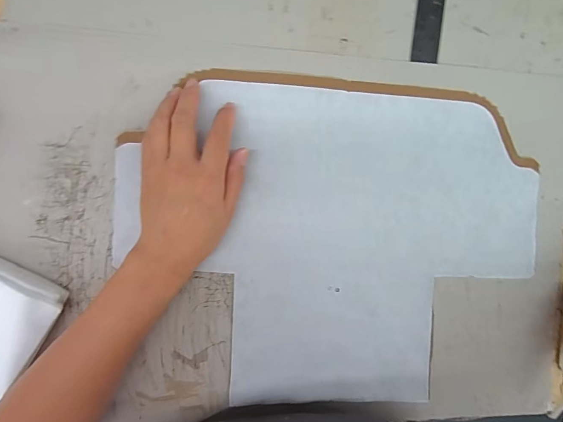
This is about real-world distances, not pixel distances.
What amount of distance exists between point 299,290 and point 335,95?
19.2 cm

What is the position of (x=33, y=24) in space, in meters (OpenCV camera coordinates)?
(-0.205, -0.155, 0.284)

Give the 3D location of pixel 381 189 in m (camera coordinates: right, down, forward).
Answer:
(0.100, -0.021, 0.332)

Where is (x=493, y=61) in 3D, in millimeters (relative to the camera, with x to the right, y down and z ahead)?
(216, -152, 340)

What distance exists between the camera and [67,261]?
1.001ft

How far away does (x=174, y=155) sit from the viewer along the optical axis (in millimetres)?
270

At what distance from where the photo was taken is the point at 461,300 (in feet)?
1.135

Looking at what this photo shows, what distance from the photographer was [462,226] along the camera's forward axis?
34.4 centimetres

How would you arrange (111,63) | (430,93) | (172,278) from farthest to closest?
(430,93)
(111,63)
(172,278)

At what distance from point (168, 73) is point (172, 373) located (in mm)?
280

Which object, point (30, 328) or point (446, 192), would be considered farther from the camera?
point (446, 192)

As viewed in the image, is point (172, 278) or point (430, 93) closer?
point (172, 278)

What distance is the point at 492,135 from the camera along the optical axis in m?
0.339

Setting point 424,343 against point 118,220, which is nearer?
point 118,220

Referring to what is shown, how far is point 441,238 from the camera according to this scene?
34.3 centimetres

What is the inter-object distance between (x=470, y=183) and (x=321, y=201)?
157 millimetres

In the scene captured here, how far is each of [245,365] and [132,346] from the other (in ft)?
0.351

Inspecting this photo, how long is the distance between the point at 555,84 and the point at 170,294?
42.7cm

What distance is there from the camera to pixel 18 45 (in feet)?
0.930

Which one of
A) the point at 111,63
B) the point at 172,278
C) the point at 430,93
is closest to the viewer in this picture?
the point at 172,278

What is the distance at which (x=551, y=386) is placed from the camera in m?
0.359

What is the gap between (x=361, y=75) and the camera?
327 millimetres

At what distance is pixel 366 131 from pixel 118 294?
0.863 feet
